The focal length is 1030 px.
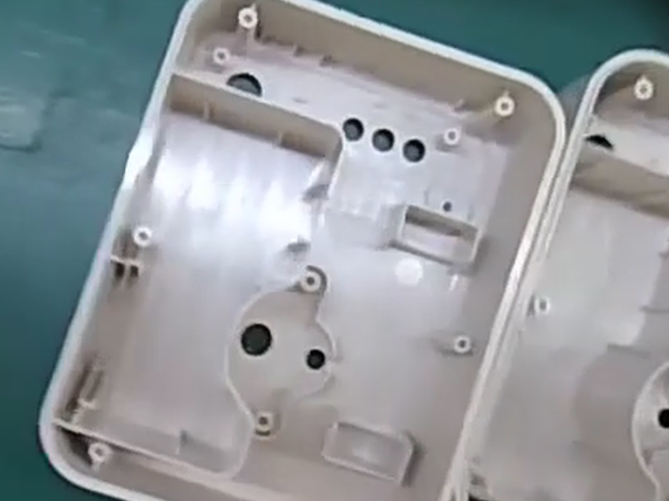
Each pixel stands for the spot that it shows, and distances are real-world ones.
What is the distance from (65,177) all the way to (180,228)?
0.035 metres

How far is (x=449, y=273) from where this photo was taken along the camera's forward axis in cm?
28.9

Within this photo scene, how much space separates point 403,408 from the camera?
284 millimetres

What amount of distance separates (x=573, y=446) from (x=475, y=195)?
7.4 centimetres

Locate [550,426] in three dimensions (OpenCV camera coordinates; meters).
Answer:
(0.059, 0.049, 0.294)

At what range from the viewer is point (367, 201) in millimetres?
289

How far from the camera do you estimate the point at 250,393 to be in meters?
0.280

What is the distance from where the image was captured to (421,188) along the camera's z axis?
0.949ft

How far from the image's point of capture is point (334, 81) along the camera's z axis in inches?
11.33

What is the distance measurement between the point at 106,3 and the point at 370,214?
3.74 inches

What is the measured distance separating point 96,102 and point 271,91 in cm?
4.9

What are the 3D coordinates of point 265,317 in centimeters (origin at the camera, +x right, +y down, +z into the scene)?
(-1.9, 1.8, 28.2)

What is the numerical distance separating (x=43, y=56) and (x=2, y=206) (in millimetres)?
44

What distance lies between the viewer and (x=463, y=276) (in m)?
0.289

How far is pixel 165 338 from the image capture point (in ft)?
0.937

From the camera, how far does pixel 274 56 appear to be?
285 millimetres

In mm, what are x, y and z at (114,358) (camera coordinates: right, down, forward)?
(-59, 29, 273)
